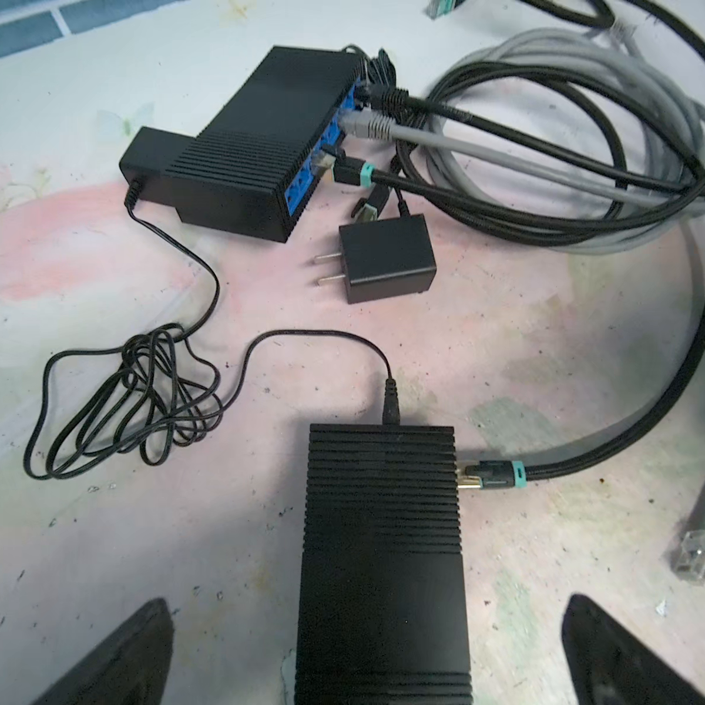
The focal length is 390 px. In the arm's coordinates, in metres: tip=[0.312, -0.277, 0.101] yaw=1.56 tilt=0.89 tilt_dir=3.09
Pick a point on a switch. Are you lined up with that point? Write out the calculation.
Switch: pixel (382, 550)
Spot straight below the gripper: (352, 600)
Gap right in the image ≈ 0.013 m
Gap up in the image ≈ 0.017 m
Image right, in the arm's axes = (cos(yaw), sin(yaw)) = (cos(1.56), sin(1.56)) = (0.011, 1.000)
Image up, in the arm's axes = (-sin(yaw), cos(yaw)) = (-1.000, 0.011)
Move = gap right × image right + gap up × image up = 0.013 × (0.011, 1.000) + 0.017 × (-1.000, 0.011) = (-0.017, 0.013) m
Goal = tip + move = (0.312, -0.277) + (-0.017, 0.013) = (0.295, -0.264) m
Distance to move = √((-0.017)² + 0.013²) = 0.021 m
Lined up (within 0.02 m)? 0.021 ≥ 0.02, so no
